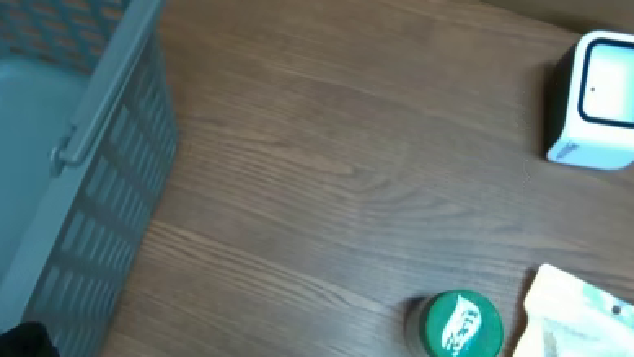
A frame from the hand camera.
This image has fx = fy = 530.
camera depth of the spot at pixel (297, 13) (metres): 0.61
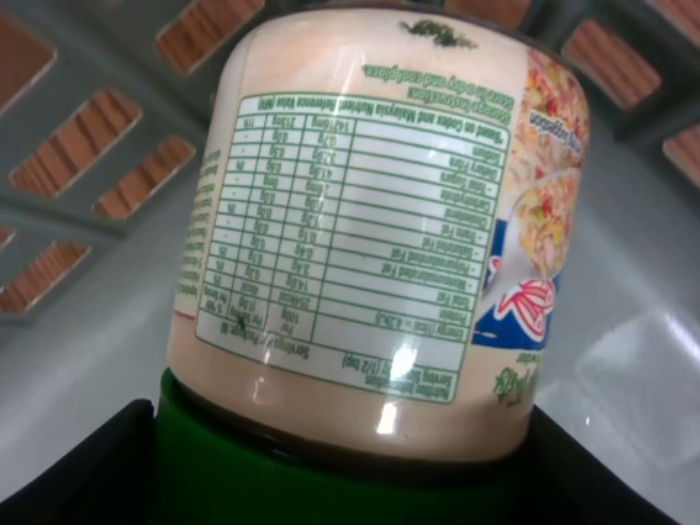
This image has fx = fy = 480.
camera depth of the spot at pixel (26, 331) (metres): 0.12
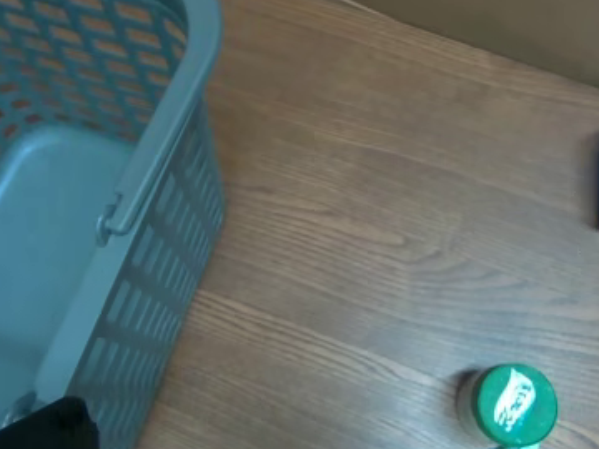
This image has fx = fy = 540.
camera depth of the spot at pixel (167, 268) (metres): 0.41
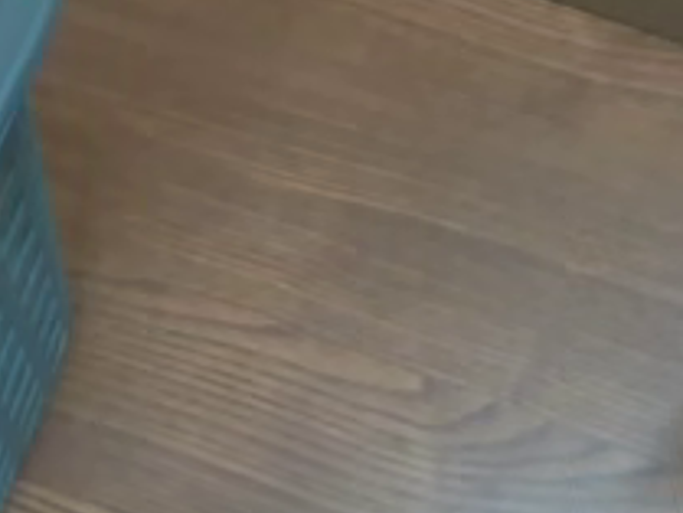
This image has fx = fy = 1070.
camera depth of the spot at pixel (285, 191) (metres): 0.60
